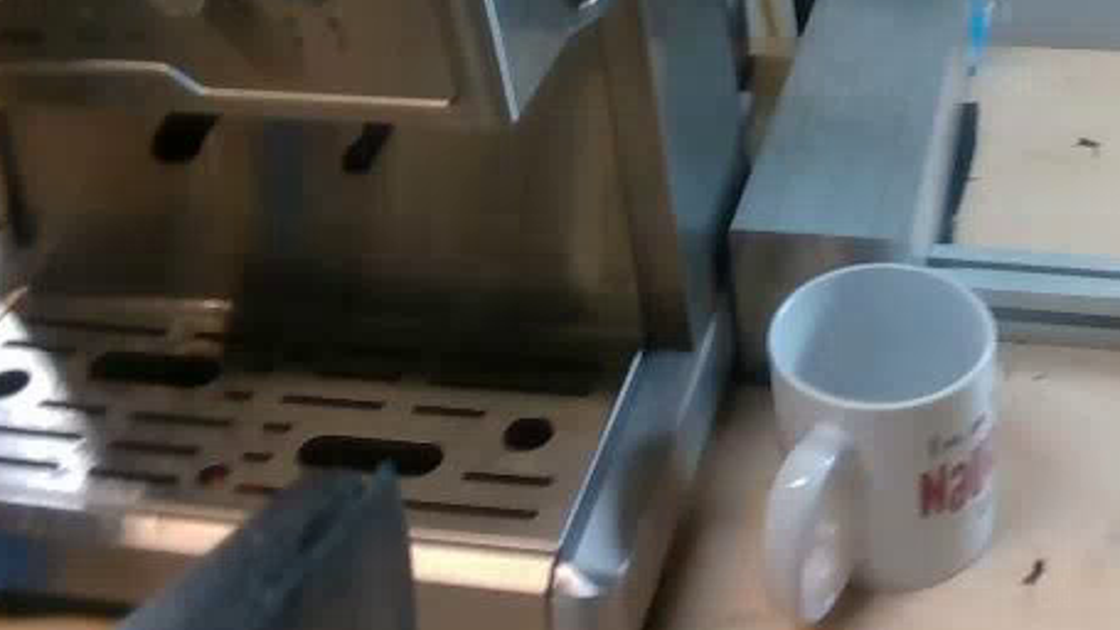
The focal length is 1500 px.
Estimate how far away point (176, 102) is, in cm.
43.7
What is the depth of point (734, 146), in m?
0.656
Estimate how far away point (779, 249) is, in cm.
62.1
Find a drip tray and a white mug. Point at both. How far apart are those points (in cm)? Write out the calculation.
Drip tray: pixel (134, 426), depth ~ 58.2 cm
White mug: pixel (880, 348), depth ~ 58.3 cm
Offset in the image plane ~ 28.8 cm
Depth offset = 58.3 - 58.2 = 0.1 cm
Straight-line distance = sqrt(offset in the image plane**2 + depth offset**2) = sqrt(28.8**2 + 0.1**2) = 28.8 cm
